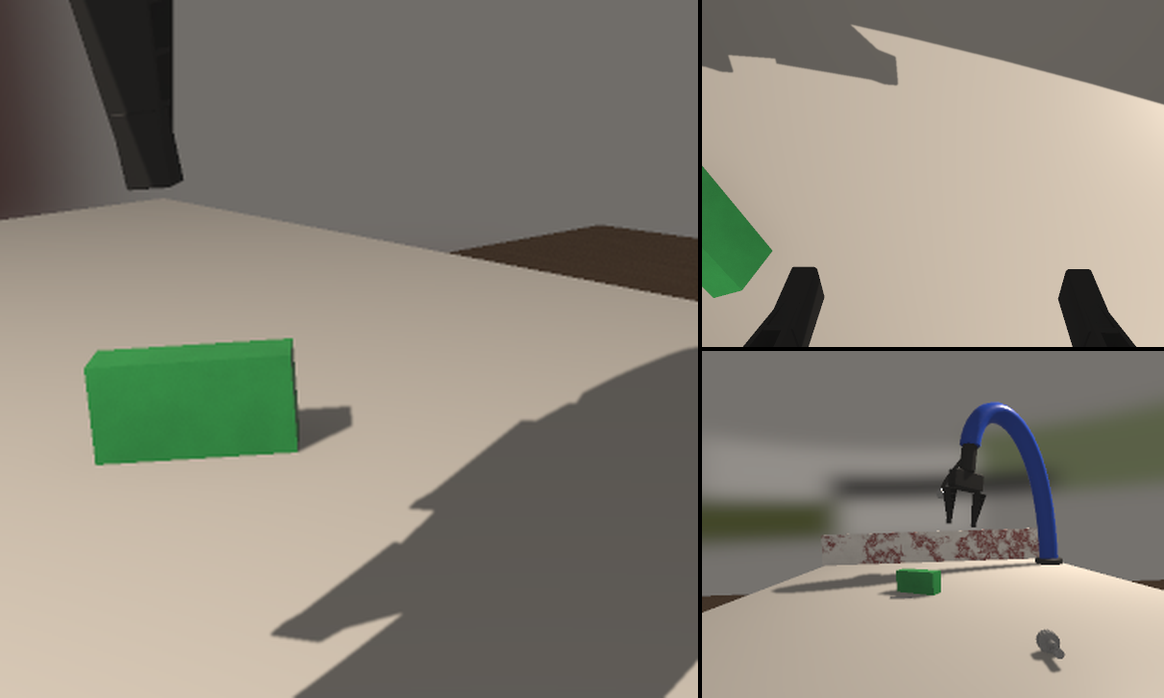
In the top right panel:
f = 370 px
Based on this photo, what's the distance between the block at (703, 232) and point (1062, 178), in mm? It's about 275 millimeters.
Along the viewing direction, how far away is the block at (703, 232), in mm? Roughly 293 millimeters.
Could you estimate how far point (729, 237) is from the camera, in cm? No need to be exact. Looks like 31 centimeters.
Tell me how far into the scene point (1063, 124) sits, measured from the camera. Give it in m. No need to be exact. That's 0.24 meters.
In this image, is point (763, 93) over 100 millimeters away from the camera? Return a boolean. true
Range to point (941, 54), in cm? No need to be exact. Depth: 24 centimeters.
